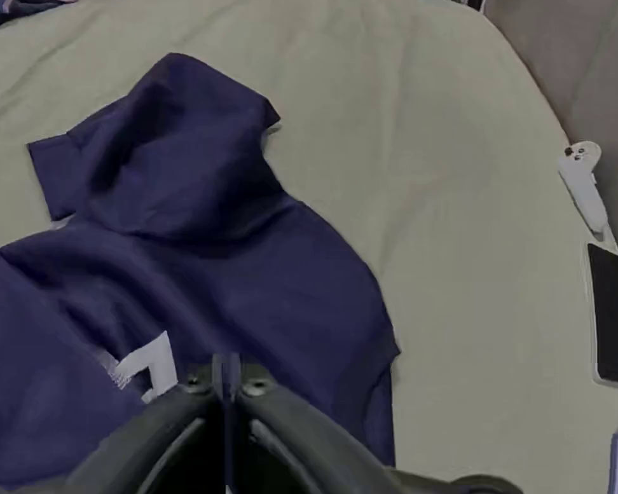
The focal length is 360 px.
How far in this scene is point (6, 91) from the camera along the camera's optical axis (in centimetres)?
33.9

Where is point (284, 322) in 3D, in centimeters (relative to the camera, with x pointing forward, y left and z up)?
(24.5, 1.6, -5.2)

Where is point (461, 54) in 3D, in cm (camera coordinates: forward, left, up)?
(55.2, -28.7, 32.1)

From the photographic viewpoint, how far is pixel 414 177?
354 millimetres

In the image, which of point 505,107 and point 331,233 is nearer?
point 331,233

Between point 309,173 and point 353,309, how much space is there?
0.140m

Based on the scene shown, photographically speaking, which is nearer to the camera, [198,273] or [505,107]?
[198,273]

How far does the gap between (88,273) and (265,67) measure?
13.37 inches

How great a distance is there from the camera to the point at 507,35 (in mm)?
648

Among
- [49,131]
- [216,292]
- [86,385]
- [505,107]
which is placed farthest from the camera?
[505,107]

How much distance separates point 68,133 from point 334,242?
29.6 centimetres

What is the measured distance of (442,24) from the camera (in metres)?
0.631

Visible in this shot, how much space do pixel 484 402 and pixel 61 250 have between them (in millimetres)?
340

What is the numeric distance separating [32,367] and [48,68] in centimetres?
42.7

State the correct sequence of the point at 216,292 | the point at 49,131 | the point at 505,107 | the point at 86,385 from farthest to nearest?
1. the point at 505,107
2. the point at 49,131
3. the point at 216,292
4. the point at 86,385

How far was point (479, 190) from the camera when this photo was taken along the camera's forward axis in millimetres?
362

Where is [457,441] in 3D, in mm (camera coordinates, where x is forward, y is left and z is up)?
(228, -111, -138)

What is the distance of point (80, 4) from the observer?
0.509m

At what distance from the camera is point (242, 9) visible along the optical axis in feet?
1.758

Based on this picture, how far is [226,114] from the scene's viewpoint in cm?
33.3

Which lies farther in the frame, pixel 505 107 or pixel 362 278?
pixel 505 107

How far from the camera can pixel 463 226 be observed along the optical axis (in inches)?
13.04

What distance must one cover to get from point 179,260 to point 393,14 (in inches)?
25.61
